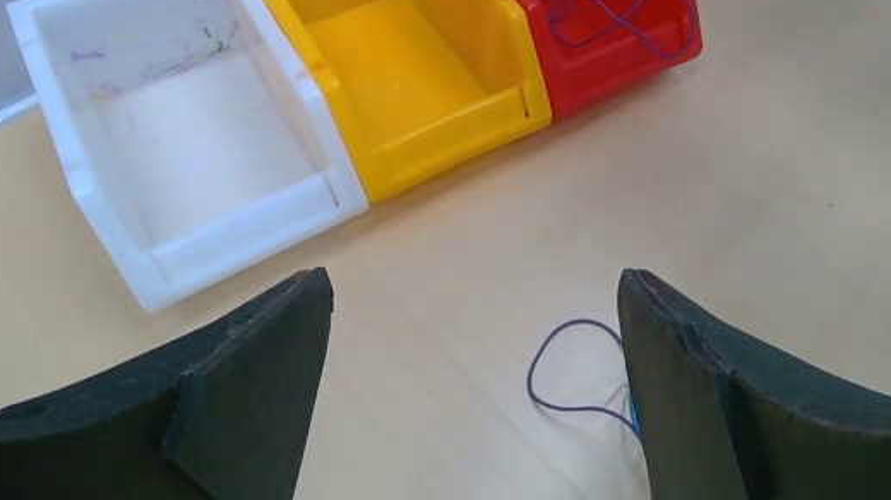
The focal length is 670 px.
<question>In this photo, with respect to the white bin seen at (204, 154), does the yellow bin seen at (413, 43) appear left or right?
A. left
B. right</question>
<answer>B. right</answer>
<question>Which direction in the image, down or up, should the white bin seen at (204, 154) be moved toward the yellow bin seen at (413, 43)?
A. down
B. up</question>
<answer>B. up</answer>
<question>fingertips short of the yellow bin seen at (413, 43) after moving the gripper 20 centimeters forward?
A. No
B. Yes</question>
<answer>B. Yes</answer>
